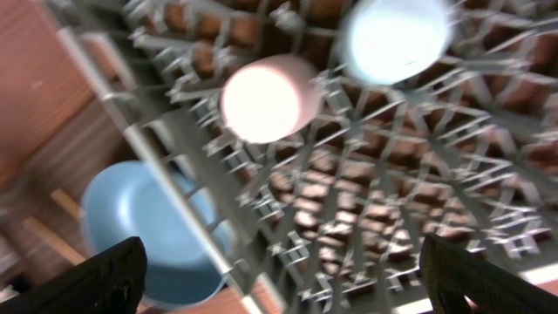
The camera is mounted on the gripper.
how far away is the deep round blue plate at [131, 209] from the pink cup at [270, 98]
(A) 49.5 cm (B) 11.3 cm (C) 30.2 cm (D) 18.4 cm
(C)

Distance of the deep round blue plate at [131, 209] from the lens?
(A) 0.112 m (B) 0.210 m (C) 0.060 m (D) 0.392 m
(D)

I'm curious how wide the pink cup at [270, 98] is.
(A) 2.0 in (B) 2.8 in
(B)

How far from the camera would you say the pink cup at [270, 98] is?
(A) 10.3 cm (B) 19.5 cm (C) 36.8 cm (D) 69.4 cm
(B)

